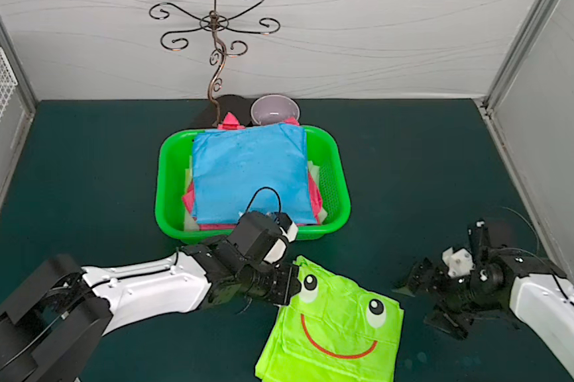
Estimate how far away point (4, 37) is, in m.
1.084
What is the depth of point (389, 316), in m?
0.869
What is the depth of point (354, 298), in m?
0.879
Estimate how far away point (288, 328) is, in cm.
82.4
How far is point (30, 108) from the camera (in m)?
1.242
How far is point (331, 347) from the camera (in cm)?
82.5
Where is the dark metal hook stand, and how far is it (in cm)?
(175, 39), 87.3 cm
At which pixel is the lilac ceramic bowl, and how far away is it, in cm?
(265, 109), 115.7 cm
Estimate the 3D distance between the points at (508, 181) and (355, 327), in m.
0.530
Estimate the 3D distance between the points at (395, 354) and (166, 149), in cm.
58.4
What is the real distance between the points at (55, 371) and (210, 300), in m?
0.249
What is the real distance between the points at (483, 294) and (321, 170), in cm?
45.1
